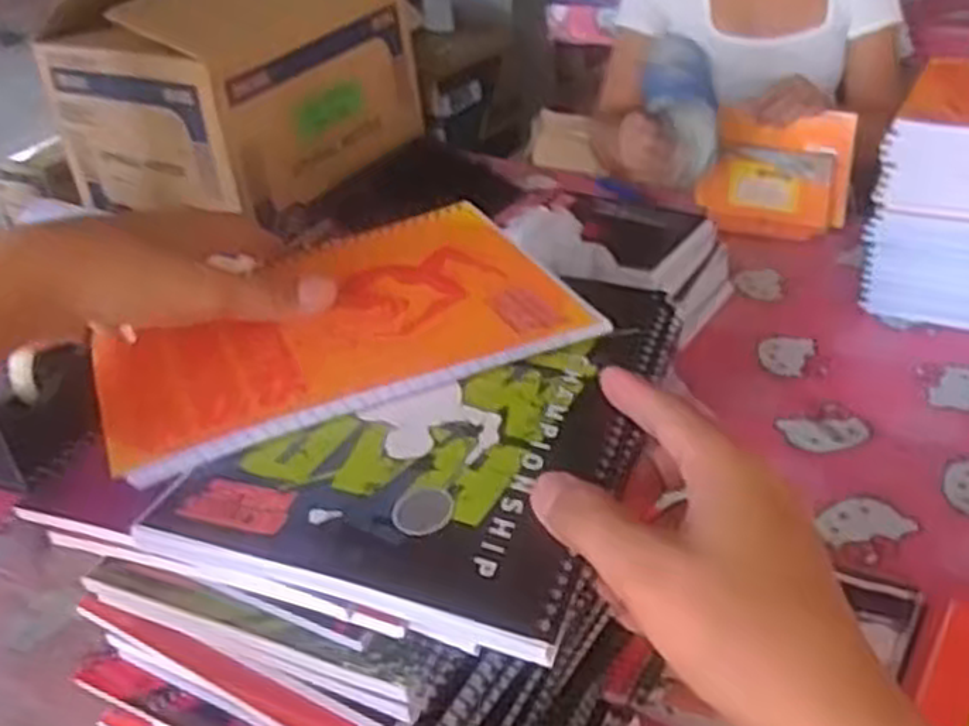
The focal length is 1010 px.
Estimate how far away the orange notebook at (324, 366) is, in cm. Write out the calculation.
Endpoints: (109, 474), (599, 312)
Physical size: about 22.5 cm
Apparent size = sqrt((599 - 109)^2 + (474 - 312)^2) = 516 px
Depth = focal length * physical size / apparent size = 1010 * 22.5 / 516 = 44.0 cm
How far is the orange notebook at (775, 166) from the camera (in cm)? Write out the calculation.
Endpoints: (696, 185), (850, 185)
Physical size: about 20.0 cm
Apparent size = 850 - 696 = 154 px
Depth = focal length * physical size / apparent size = 1010 * 20.0 / 154 = 131.2 cm
